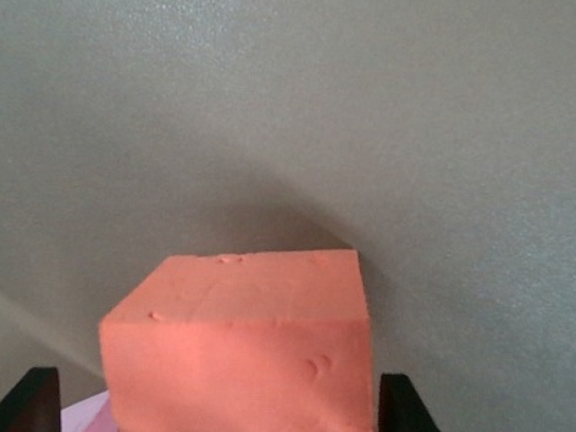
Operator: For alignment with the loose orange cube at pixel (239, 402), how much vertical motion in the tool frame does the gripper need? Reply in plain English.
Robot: In the gripper's frame, the loose orange cube at pixel (239, 402) sits relative to its pointing line, up or down, at 1.7 cm up.
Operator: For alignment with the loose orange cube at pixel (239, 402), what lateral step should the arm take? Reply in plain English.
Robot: Centering the tool tip on the loose orange cube at pixel (239, 402) calls for a sideways translation of 0.7 cm right.
